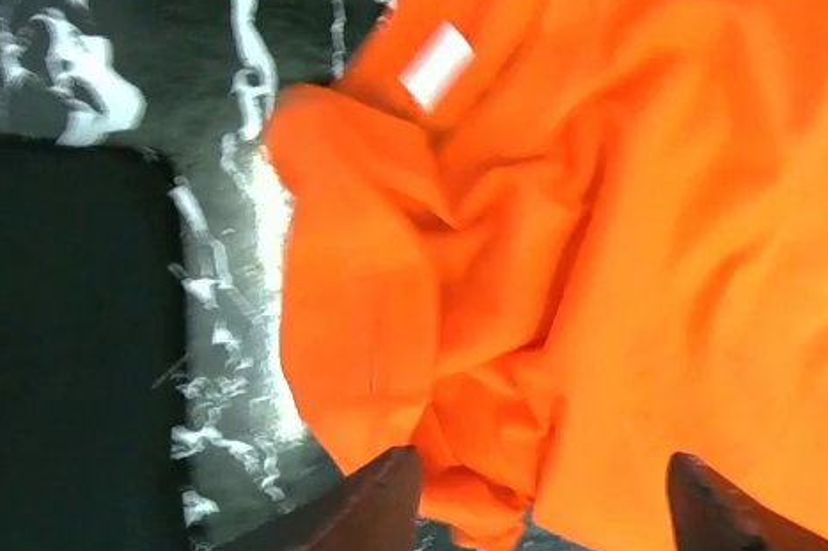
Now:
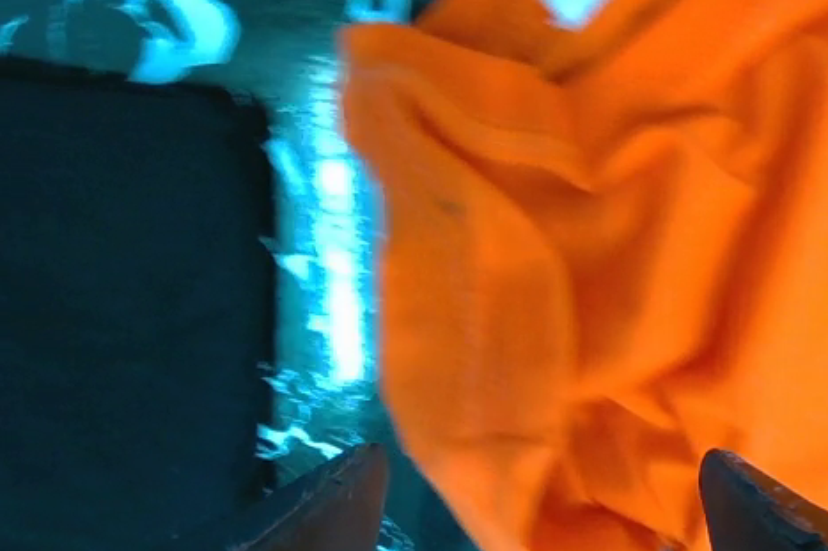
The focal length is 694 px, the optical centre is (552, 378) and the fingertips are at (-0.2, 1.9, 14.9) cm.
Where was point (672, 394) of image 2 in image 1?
[517, 372]
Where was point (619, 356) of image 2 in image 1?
[474, 342]
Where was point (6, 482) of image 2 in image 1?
out of view
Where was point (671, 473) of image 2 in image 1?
[520, 436]
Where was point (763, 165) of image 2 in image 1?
[579, 195]
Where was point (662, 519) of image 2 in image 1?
[517, 478]
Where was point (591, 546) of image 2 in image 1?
[463, 507]
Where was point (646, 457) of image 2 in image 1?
[500, 424]
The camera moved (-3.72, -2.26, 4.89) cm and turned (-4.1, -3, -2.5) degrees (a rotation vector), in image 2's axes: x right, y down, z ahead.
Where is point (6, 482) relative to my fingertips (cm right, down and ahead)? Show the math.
In image 1: out of view, so can't triangulate
Depth by eye: about 22.0 cm
Right of the camera: about -17.6 cm
Down from the camera: about 3.4 cm
From the fingertips = (right, down, depth) - fingertips = (-17.6, 3.4, 22.0) - (-0.2, 1.9, 14.9) = (-17.4, 1.5, 7.1) cm
Between the fingers? no
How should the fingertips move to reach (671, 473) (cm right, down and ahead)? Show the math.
In image 1: (520, 436)
Lens distortion: small
Corrected for the turn = (520, 436) rotated by (4.1, 3, 2.5) degrees = (555, 386)
Disparity in x = 555 - 671 = -116 px
Pixels from centre = 555 - 552 = 3 px
Depth = (focal length * move right - pixels from centre * move ahead) / disparity = (694 * (-3.72) - 3 * 4.89) / (-116) = (-2581.68 - 14.67) / (-116) = -2596.35 / (-116) = 22.4 cm
Right of the camera = (x - centre x) * depth / focal length = (671 - 552) * 22.4 / 694 = 3.8 cm
Down from the camera = (y - centre y) * depth / focal length = (473 - 378) * 22.4 / 694 = 3.1 cm
From the fingertips = (right, down, depth) - fingertips = (3.8, 3.1, 22.4) - (-0.2, 1.9, 14.9) = (4.0, 1.2, 7.5) cm
Between the fingers? no
